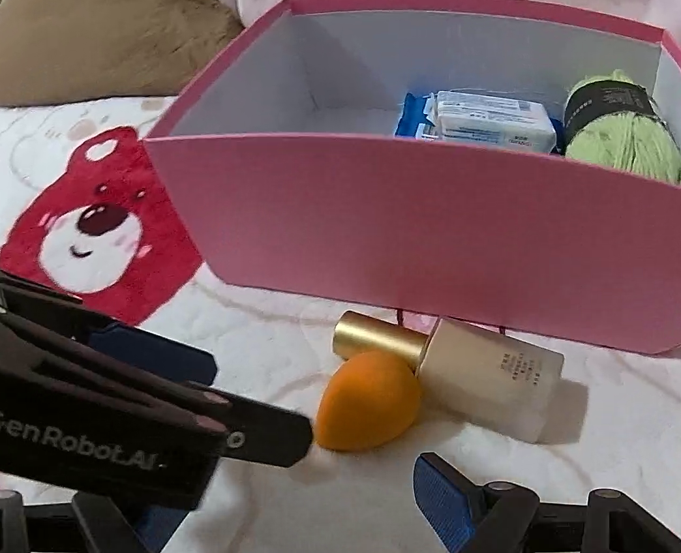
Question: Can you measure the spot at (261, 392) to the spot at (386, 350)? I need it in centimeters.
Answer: 6.7 cm.

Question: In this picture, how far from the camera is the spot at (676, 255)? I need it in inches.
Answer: 6.7 in.

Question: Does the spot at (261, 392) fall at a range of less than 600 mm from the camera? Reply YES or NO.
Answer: YES.

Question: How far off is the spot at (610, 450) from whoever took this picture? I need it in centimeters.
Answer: 19.2 cm.

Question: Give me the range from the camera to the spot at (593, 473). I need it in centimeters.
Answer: 18.7 cm.

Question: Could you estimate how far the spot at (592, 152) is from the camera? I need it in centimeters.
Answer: 25.7 cm.

